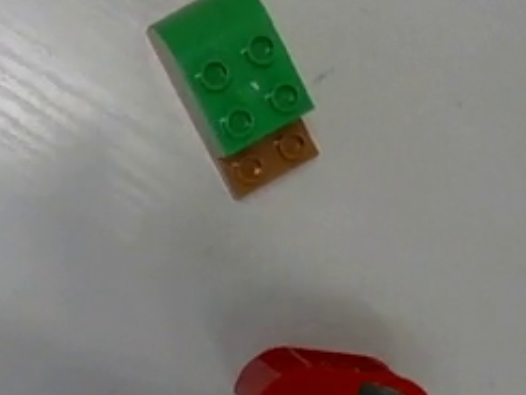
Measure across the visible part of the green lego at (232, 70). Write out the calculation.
Real span ≈ 4.7 cm
Edges: (195, 3), (268, 136)
Span in the image = √((268 - 195)² + (136 - 3)²) = 152 px
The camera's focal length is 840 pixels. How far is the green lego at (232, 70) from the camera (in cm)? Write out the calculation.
Depth = focal length · real span / span in the image = 840 · 4.7 / 152 = 26.0 cm
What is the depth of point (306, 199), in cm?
29.1
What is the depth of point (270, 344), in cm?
29.8
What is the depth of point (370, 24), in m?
0.284
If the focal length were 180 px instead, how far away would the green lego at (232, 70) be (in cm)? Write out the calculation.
Depth = focal length · real span / span in the image = 180 · 4.7 / 152 = 5.6 cm
